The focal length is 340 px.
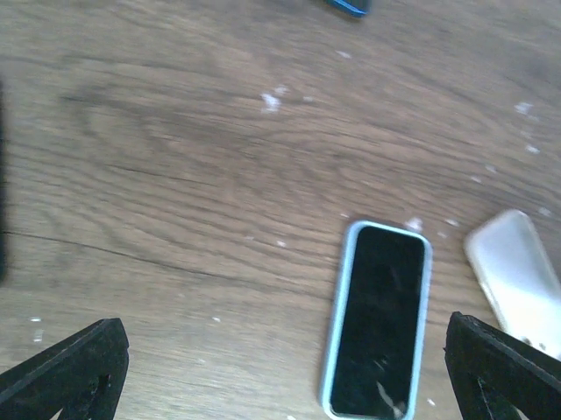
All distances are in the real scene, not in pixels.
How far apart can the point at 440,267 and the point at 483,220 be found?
69mm

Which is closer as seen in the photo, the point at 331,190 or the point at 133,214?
the point at 133,214

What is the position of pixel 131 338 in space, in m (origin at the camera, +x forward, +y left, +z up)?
(0.230, 0.103, -0.084)

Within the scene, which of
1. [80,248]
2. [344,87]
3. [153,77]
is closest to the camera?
[80,248]

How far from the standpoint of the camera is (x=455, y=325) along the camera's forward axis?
90 millimetres

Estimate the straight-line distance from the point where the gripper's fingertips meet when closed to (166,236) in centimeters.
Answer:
17.3

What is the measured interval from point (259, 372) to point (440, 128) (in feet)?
0.888

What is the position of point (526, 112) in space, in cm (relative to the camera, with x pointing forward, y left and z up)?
(36.3, -25.9, 10.8)

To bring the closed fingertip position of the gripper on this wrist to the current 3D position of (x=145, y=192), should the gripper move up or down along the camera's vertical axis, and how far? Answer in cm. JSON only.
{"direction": "up", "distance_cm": 5.0}

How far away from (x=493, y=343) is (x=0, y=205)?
27.3 centimetres

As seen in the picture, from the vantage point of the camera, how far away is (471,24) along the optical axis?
35.8 centimetres

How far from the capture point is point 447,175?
32.2 centimetres

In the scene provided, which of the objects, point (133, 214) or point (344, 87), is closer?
point (133, 214)

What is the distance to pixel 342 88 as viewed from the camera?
0.303 metres

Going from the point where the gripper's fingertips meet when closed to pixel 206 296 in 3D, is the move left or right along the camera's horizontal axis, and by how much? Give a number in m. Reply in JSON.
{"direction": "left", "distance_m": 0.056}

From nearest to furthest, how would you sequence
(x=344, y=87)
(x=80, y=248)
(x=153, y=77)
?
(x=80, y=248) → (x=153, y=77) → (x=344, y=87)

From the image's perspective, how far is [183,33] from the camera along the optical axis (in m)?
0.270

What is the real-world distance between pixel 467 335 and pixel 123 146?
0.241 m

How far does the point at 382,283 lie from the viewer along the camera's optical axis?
27.3cm

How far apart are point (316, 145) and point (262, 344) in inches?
6.42

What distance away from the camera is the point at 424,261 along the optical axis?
0.941ft

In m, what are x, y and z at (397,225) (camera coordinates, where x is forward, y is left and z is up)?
(0.299, -0.099, -0.011)

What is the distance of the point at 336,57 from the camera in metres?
0.306

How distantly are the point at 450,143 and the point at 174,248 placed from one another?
0.268 m

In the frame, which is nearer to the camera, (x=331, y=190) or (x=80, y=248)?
(x=80, y=248)

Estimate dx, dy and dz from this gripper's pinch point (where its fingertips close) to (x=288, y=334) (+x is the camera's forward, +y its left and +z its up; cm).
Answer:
(16.4, -0.3, -5.7)

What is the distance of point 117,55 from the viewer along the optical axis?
253 mm
